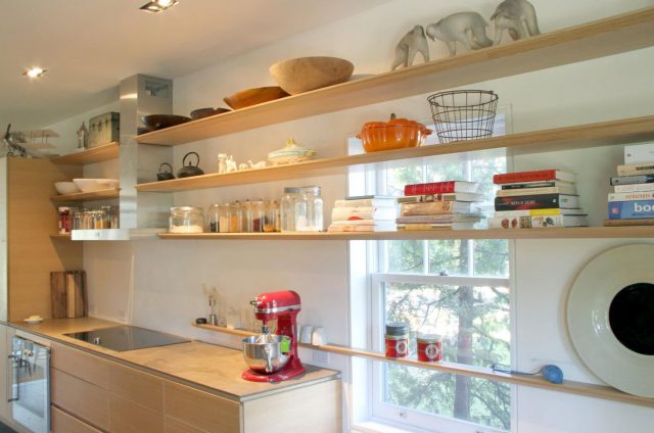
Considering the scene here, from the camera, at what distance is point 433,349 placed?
2281 millimetres

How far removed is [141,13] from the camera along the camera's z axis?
103 inches

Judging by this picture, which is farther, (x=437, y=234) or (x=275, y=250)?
(x=275, y=250)

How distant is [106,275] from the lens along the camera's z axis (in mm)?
4582

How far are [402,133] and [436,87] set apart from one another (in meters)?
0.28

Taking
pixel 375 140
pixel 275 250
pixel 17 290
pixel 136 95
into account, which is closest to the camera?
pixel 375 140

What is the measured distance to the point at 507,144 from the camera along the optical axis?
1.85 meters

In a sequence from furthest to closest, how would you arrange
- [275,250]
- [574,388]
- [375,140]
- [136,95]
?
[136,95]
[275,250]
[375,140]
[574,388]

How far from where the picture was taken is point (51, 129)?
5281 millimetres

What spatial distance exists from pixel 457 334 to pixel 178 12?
1.98 m

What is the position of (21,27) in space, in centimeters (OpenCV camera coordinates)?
(-153, -95, 276)

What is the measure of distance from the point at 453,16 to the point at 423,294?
122cm

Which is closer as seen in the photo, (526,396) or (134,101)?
(526,396)

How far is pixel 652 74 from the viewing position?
5.84 ft

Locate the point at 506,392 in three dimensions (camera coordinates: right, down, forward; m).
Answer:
(0.76, 0.74, 2.31)

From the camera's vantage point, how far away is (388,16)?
2504 millimetres

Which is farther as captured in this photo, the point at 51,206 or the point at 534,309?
the point at 51,206

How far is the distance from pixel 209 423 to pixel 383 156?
1401 mm

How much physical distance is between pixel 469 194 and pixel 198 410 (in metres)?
1.54

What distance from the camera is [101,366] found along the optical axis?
323 cm

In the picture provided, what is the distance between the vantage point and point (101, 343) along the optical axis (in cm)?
351

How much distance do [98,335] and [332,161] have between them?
2.43 metres

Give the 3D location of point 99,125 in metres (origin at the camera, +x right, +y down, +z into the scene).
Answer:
(-1.72, -0.69, 4.16)
